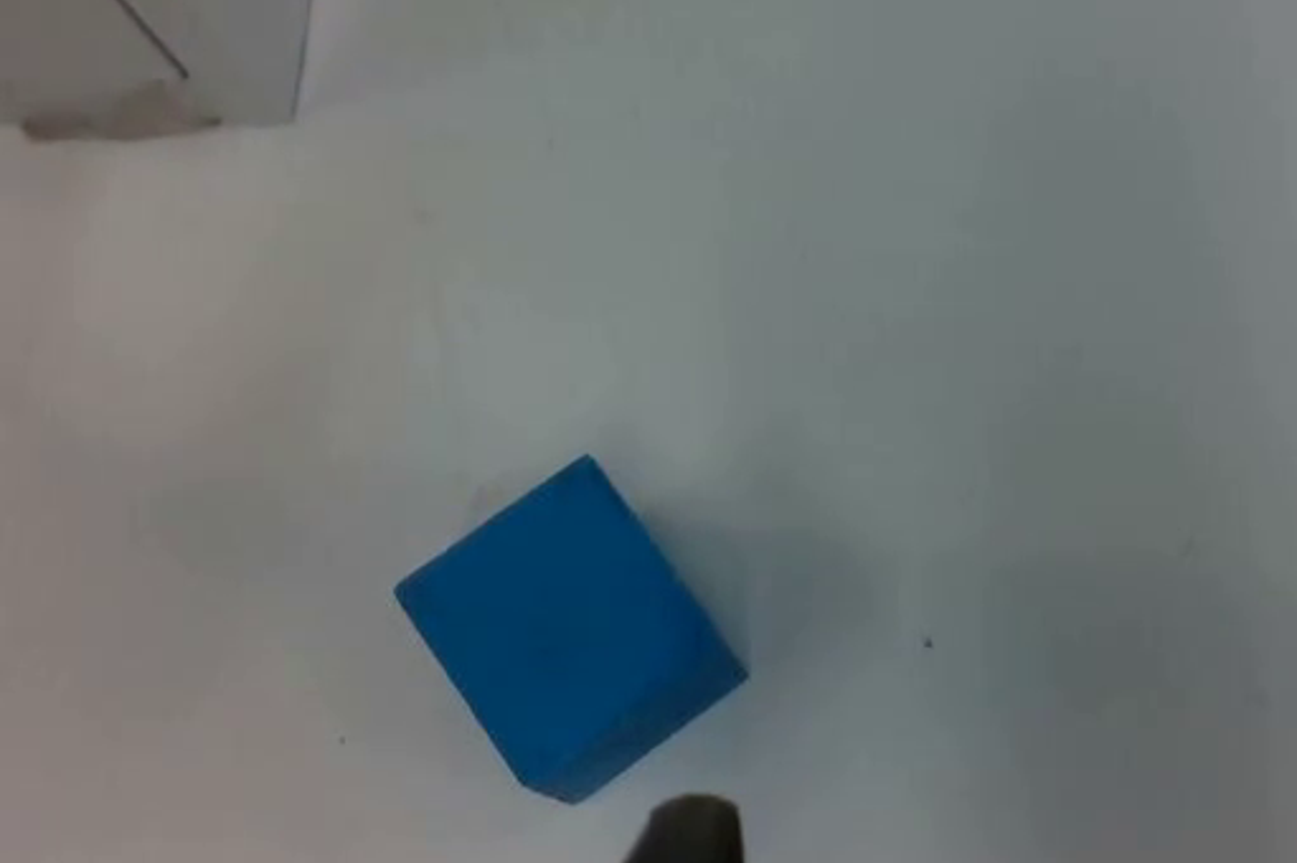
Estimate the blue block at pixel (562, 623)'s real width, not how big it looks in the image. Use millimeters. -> 48 millimeters
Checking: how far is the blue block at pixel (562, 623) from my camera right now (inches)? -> 12.1 inches
